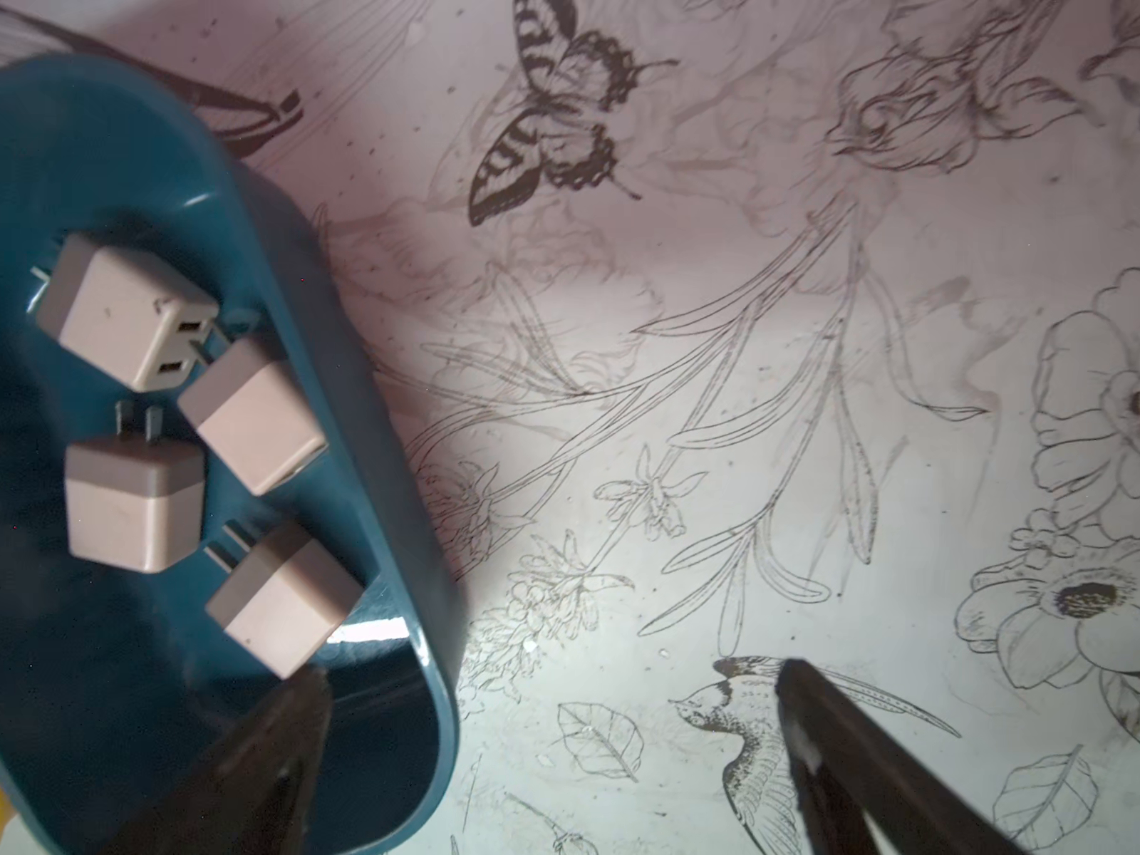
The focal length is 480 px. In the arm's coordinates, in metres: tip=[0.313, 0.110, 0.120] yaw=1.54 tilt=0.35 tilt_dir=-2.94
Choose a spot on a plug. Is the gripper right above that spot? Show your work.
Plug: pixel (123, 310)
Going straight down, the gripper lands at: (577, 512)
Gap right in the image ≈ -0.168 m
Gap up in the image ≈ 0.077 m
Image right, in the arm's axes = (cos(yaw), sin(yaw)) = (cos(1.54), sin(1.54)) = (0.031, 1.000)
Image up, in the arm's axes = (-sin(yaw), cos(yaw)) = (-1.000, 0.031)
Move = gap right × image right + gap up × image up = -0.168 × (0.031, 1.000) + 0.077 × (-1.000, 0.031) = (-0.082, -0.166) m
Goal = tip + move = (0.313, 0.110) + (-0.082, -0.166) = (0.231, -0.056) m
Length of the move = √((-0.082)² + (-0.166)²) = 0.185 m
Lined up (within 0.02 m)? 0.185 ≥ 0.02, so no
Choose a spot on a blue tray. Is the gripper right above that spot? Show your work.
Blue tray: pixel (100, 678)
Going straight down, the gripper lands at: (577, 512)
Gap right in the image ≈ -0.201 m
Gap up in the image ≈ -0.066 m
Image right, in the arm's axes = (cos(yaw), sin(yaw)) = (cos(1.54), sin(1.54)) = (0.031, 1.000)
Image up, in the arm's axes = (-sin(yaw), cos(yaw)) = (-1.000, 0.031)
Move = gap right × image right + gap up × image up = -0.201 × (0.031, 1.000) + (-0.066) × (-1.000, 0.031) = (0.060, -0.203) m
Goal = tip + move = (0.313, 0.110) + (0.060, -0.203) = (0.373, -0.093) m
Length of the move = √(0.060² + (-0.203)²) = 0.212 m
Lined up (within 0.02 m)? 0.212 ≥ 0.02, so no
